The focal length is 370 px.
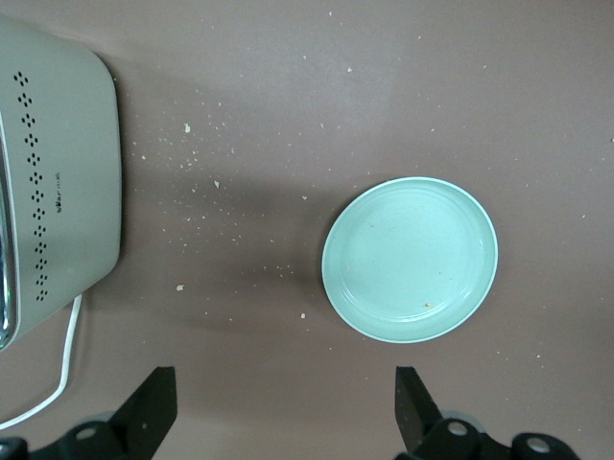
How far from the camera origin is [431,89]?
15.35 inches

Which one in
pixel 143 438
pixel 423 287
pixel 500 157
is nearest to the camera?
pixel 143 438

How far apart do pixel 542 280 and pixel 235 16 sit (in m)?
0.459

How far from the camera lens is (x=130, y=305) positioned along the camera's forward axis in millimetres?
449

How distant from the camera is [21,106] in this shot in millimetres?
244

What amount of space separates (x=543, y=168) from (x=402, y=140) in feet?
0.541

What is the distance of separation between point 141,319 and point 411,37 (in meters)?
0.442

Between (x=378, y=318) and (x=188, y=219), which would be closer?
(x=188, y=219)

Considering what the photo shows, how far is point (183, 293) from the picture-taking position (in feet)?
1.464

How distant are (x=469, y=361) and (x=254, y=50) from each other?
1.488ft

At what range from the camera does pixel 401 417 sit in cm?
13.6

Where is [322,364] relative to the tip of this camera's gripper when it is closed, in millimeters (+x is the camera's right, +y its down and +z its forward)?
(26, 106, 313)

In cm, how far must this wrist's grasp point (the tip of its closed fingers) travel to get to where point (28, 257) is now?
22.0

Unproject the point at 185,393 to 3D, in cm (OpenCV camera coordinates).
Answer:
(-16.4, 20.9, 48.5)

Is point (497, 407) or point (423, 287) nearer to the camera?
point (423, 287)

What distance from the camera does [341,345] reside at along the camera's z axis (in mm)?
471

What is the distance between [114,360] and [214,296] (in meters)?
0.160

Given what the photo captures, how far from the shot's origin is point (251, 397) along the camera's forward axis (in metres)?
0.489

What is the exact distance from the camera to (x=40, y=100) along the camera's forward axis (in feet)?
0.857

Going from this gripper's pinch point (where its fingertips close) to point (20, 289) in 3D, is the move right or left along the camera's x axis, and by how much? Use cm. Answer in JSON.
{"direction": "left", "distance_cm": 19.5}

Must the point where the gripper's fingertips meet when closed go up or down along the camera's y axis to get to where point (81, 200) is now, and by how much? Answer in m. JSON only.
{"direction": "up", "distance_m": 0.091}

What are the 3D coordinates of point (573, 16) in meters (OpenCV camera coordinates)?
(0.266, -0.220, 0.374)

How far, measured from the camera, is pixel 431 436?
3.99 inches

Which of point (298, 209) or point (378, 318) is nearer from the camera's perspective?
point (298, 209)

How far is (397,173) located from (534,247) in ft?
0.630

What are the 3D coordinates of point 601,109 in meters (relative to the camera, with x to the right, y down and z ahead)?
(0.315, -0.135, 0.399)

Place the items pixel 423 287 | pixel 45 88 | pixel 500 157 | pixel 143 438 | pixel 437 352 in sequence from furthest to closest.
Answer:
pixel 437 352 > pixel 423 287 > pixel 500 157 > pixel 45 88 > pixel 143 438
